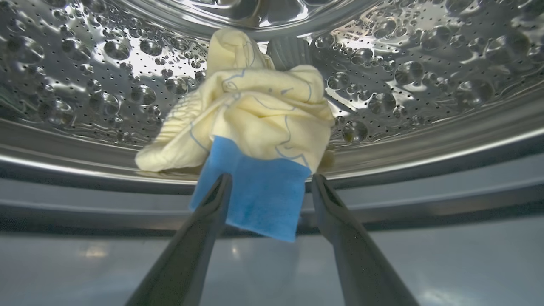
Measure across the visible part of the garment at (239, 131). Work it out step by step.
True span ≈ 10.7 cm
Edge pixels: (178, 101), (317, 170)
Apparent span = sqrt((317 - 178)^2 + (170 - 101)^2) = 155 px
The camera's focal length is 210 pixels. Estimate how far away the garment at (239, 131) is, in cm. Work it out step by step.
Depth = focal length * true span / apparent span = 210 * 10.7 / 155 = 14.5 cm
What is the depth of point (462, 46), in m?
0.17
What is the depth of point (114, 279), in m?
0.10
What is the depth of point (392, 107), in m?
0.20
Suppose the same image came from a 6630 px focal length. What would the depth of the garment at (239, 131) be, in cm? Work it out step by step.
Depth = focal length * true span / apparent span = 6630 * 10.7 / 155 = 457.7 cm
